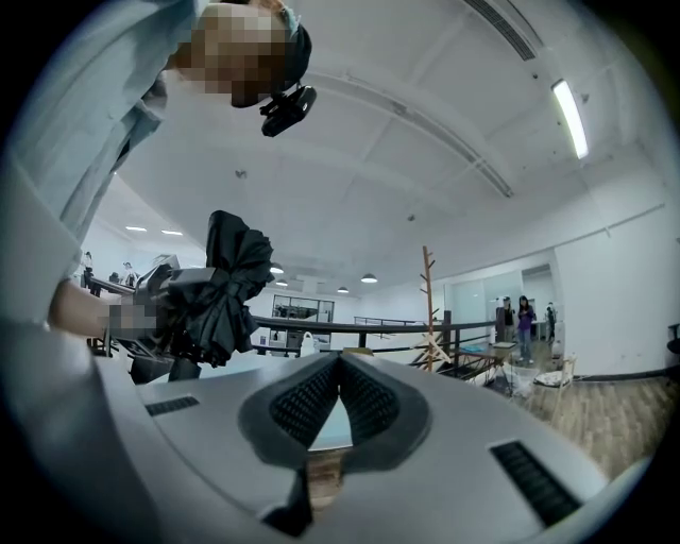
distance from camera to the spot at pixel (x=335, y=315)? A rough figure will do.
7.1 m
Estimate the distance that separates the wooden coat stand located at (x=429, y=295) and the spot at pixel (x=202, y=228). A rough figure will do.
4.5 m
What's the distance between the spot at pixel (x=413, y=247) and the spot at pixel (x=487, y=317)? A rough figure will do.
3.3 m
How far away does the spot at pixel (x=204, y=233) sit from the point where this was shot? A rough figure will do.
3.0 m
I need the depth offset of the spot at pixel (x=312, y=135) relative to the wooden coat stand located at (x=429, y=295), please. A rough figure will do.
0.8 m
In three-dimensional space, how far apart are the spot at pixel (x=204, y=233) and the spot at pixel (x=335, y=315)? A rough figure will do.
5.8 m
